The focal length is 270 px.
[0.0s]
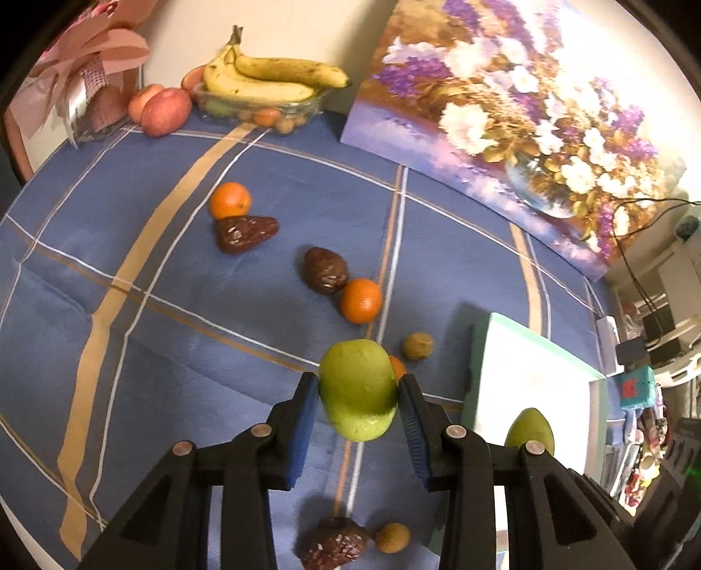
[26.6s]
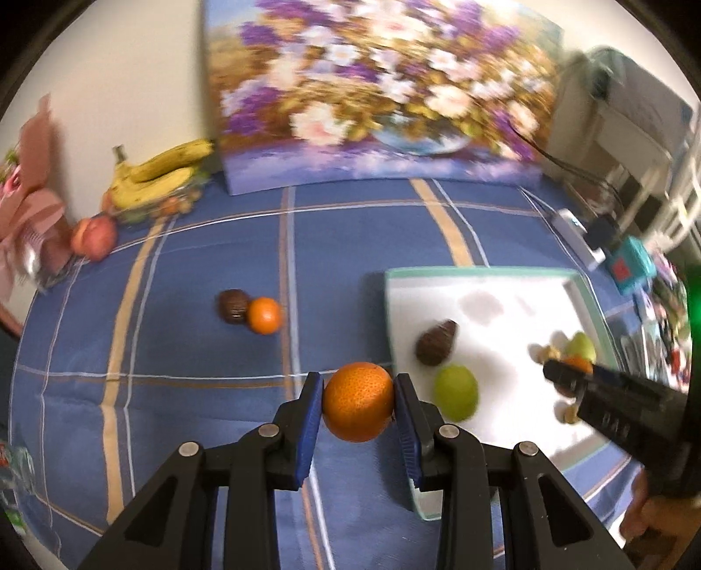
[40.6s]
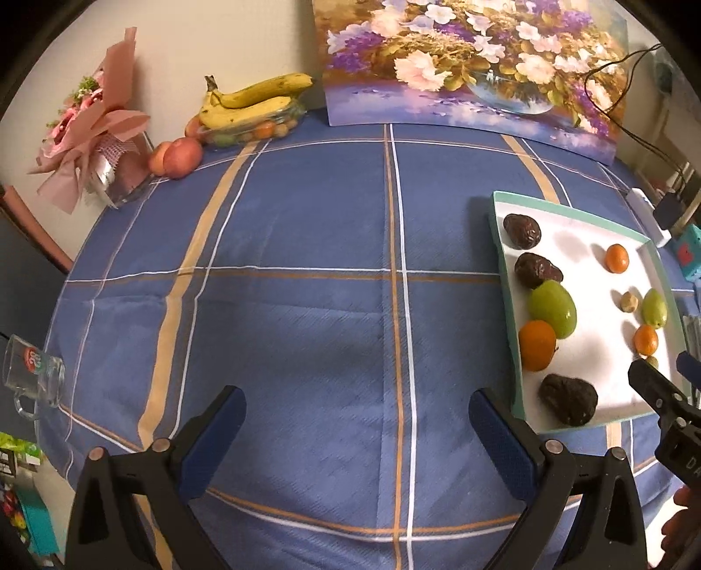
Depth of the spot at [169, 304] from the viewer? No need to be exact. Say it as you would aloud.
Two hundred forty-one millimetres.
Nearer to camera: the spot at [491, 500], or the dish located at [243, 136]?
The spot at [491, 500].
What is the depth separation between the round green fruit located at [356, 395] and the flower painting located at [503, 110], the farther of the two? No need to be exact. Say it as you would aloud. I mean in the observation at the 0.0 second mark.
One hundred thirty-one millimetres.
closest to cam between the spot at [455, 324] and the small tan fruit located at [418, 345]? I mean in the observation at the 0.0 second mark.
The small tan fruit located at [418, 345].
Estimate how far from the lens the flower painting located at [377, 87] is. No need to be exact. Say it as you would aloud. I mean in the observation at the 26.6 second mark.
Two hundred eighty-six millimetres.
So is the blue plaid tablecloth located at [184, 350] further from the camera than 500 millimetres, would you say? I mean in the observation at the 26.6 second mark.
No.
